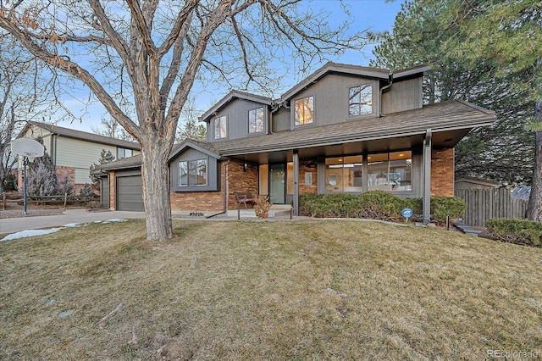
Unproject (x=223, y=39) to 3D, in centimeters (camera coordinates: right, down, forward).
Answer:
(-139, -409, 690)

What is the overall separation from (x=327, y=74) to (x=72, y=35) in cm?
882

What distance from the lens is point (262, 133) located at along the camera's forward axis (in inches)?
490

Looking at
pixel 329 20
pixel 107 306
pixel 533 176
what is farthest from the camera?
pixel 533 176

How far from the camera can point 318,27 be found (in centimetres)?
616

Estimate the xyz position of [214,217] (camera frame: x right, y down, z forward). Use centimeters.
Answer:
(-218, 143, 923)

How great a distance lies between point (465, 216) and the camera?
888cm

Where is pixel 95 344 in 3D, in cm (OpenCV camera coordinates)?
(-171, 159, 232)

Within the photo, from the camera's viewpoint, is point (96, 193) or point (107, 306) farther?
point (96, 193)

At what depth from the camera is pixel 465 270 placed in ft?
12.0

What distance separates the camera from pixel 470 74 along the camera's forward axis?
10.5 m

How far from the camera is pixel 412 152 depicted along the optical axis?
899 centimetres

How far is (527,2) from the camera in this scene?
5.25 meters

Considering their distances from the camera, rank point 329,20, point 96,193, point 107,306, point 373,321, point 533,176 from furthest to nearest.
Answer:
point 96,193
point 533,176
point 329,20
point 107,306
point 373,321

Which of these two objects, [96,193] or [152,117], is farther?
[96,193]

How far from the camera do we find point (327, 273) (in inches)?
141

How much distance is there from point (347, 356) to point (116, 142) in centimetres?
2673

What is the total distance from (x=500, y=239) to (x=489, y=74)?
6.81m

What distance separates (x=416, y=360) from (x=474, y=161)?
1300cm

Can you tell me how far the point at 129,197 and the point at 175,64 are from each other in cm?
1079

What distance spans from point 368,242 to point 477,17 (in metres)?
6.54

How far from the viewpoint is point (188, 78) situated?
5.32 m

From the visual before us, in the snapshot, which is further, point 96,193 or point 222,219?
point 96,193
